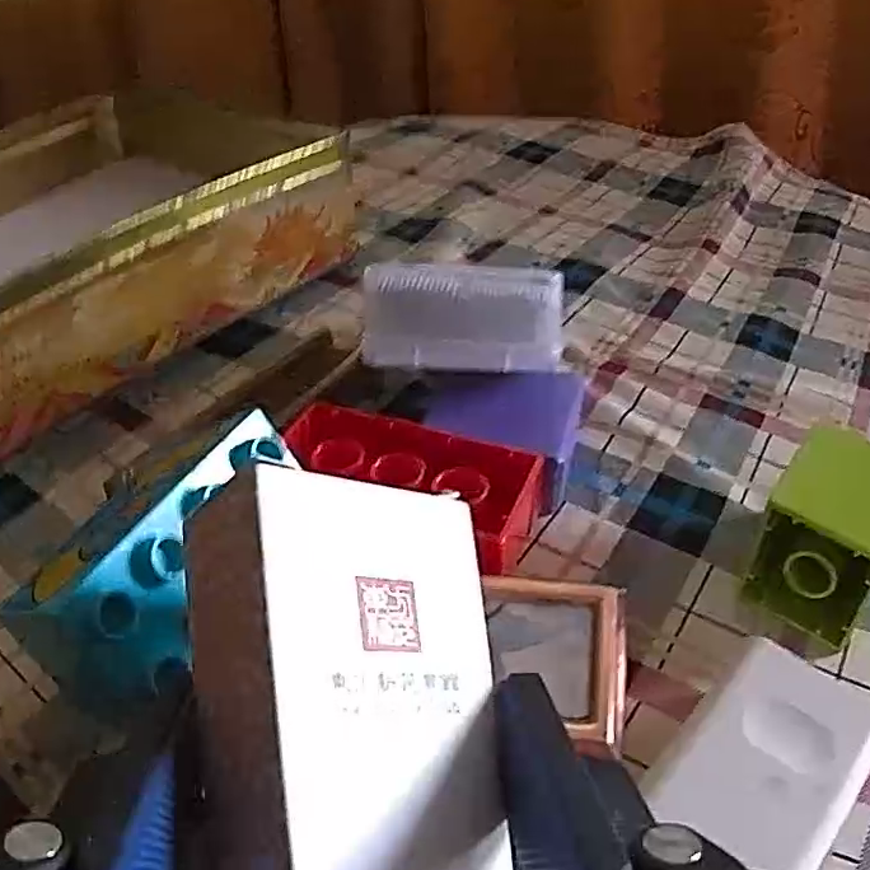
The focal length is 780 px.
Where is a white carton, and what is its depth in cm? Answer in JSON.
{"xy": [333, 599], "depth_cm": 10.1}
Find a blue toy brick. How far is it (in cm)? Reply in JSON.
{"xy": [99, 616], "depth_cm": 13.4}
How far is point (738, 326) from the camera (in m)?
0.253
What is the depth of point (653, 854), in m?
0.072
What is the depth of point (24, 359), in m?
0.216
